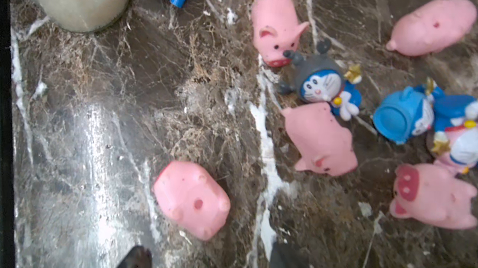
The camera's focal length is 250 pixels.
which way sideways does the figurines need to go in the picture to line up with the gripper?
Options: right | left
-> left
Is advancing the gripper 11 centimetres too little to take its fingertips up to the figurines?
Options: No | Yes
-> No
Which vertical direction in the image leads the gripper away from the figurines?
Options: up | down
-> down
